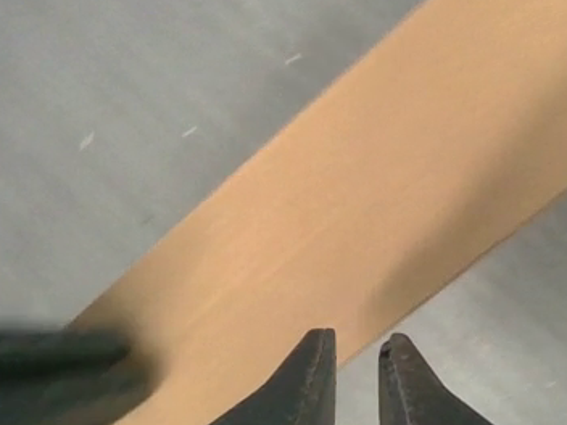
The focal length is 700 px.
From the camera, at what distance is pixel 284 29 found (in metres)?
0.391

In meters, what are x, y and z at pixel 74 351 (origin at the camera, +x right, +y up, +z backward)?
(-0.055, -0.037, -0.189)

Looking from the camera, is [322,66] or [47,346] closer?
[47,346]

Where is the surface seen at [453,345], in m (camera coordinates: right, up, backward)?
(0.088, -0.069, -0.349)

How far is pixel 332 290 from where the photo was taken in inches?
7.18

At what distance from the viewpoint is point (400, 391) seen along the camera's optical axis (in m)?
0.102

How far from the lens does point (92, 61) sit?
43.7cm

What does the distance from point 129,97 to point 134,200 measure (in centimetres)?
6.0

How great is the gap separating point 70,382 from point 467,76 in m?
0.127

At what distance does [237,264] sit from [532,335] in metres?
0.201

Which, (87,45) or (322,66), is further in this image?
(87,45)

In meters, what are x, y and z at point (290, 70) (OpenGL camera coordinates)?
(0.005, 0.077, -0.389)

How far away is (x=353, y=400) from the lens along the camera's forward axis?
369 mm

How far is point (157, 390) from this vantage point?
202 millimetres

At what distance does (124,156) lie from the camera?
1.401 feet

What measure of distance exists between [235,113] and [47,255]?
15.1cm

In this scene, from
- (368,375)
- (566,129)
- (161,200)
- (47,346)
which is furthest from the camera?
(161,200)

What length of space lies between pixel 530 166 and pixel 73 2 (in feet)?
1.162

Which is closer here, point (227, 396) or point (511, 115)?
point (511, 115)

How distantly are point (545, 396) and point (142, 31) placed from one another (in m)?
0.304

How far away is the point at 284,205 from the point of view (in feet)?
0.620

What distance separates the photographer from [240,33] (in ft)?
1.315

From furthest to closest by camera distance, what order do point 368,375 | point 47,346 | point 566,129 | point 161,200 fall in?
point 161,200 → point 368,375 → point 47,346 → point 566,129
